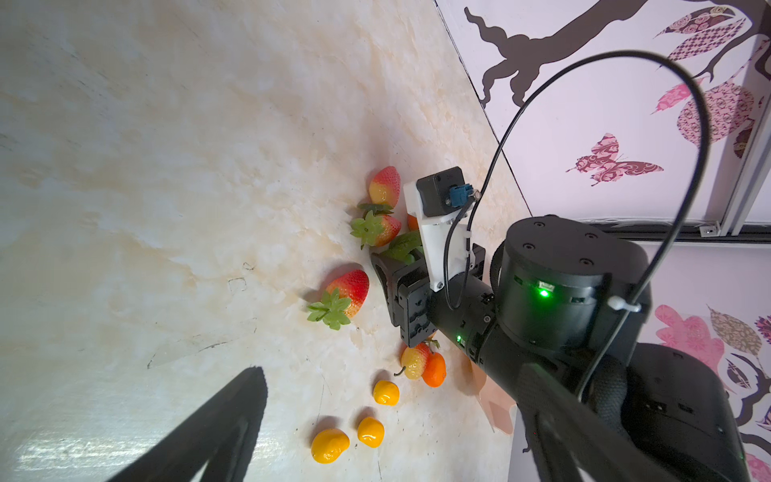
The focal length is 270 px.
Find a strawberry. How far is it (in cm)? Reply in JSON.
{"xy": [373, 228], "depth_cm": 28.0}
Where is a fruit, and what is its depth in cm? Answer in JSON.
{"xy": [330, 444], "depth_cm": 25.4}
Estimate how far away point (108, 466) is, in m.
0.162
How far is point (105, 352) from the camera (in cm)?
16.0
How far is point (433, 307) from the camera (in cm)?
24.1
